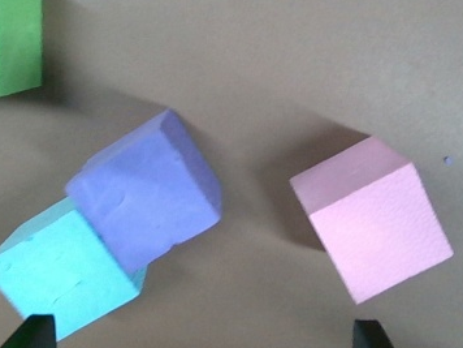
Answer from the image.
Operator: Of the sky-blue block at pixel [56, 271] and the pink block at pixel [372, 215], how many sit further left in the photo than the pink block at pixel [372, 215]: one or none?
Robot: one
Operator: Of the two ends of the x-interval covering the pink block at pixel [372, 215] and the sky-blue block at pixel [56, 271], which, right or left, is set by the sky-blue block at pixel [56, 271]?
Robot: left
